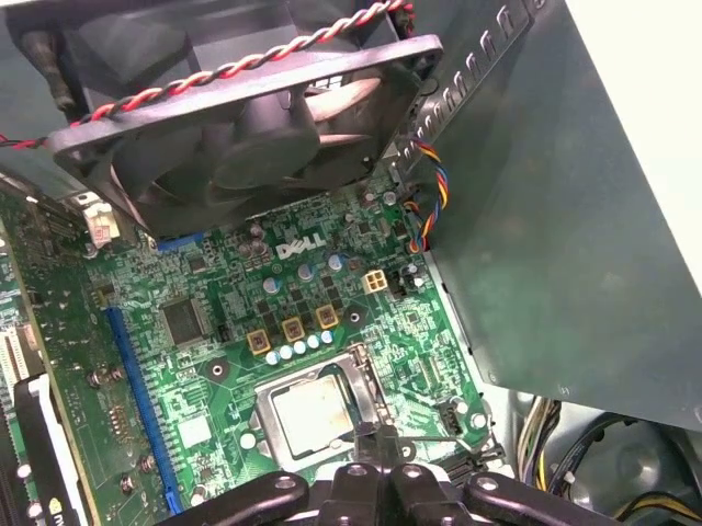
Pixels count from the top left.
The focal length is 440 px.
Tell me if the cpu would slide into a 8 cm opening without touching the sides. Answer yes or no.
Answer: Yes
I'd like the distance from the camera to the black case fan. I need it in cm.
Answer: About 12.1 cm
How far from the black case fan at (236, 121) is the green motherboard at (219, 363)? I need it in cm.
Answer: About 13.7 cm
